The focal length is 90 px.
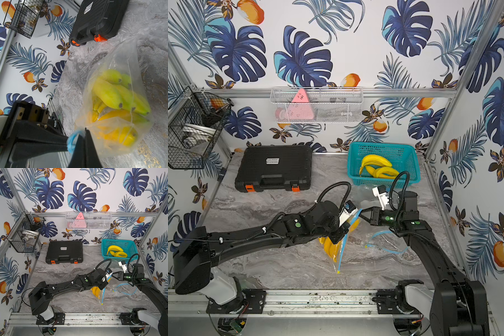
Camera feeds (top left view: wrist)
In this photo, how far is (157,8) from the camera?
0.851 feet

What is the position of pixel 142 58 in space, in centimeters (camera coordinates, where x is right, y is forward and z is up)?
(16.1, 25.6, 6.6)

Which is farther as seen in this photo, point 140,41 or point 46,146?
point 140,41

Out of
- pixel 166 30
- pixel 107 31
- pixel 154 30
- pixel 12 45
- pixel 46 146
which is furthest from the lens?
pixel 12 45

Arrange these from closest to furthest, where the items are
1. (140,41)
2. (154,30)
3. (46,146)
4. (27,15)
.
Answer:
(46,146)
(154,30)
(140,41)
(27,15)

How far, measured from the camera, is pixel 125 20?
1.151 feet

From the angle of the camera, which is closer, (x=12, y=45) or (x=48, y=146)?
(x=48, y=146)

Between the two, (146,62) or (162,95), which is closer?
(162,95)

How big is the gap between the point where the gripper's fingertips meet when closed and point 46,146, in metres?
0.08

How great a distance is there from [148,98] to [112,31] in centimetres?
25.7

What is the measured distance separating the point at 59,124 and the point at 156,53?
1.754ft

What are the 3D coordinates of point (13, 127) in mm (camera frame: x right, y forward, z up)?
(-101, 137, -58)

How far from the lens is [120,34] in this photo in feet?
1.16

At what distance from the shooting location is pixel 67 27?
785 millimetres

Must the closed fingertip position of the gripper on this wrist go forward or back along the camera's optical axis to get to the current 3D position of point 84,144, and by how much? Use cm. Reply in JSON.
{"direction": "back", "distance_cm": 2.2}

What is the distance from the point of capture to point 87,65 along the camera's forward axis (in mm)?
482

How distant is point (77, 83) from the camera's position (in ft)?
1.70

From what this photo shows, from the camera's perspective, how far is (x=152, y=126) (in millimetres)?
196

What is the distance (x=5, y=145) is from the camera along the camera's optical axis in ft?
0.43

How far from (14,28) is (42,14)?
0.731 ft

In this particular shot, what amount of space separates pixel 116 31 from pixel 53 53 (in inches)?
22.54

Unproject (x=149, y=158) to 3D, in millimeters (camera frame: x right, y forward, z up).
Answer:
(130, 186, -138)

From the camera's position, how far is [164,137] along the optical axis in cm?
17.7

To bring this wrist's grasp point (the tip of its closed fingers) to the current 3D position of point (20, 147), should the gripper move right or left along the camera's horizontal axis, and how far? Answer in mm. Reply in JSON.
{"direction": "left", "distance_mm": 90}

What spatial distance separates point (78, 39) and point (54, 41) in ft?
1.05

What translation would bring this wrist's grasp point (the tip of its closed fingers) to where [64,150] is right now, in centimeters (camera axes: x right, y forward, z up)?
(-3.2, 5.0, -4.6)

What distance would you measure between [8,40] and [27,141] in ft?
2.38
